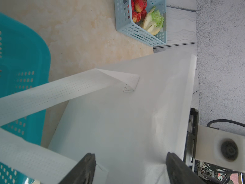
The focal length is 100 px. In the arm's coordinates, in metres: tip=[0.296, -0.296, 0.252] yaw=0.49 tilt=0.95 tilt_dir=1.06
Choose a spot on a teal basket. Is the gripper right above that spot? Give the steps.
Teal basket: pixel (16, 48)
Going straight down, the gripper lands at: (53, 119)
Gap right in the image ≈ -0.062 m
Gap up in the image ≈ 0.116 m
Image right, in the arm's axes = (cos(yaw), sin(yaw)) = (cos(0.49), sin(0.49)) = (0.882, 0.471)
Image up, in the arm's axes = (-sin(yaw), cos(yaw)) = (-0.471, 0.882)
Move = gap right * image right + gap up * image up = -0.062 * (0.882, 0.471) + 0.116 * (-0.471, 0.882) = (-0.109, 0.073) m
New position = tip + move = (0.296, -0.296) + (-0.109, 0.073) = (0.187, -0.223) m
Distance to move = sqrt((-0.109)^2 + 0.073^2) = 0.131 m
Lined up (within 0.02 m)? 0.131 >= 0.02, so no
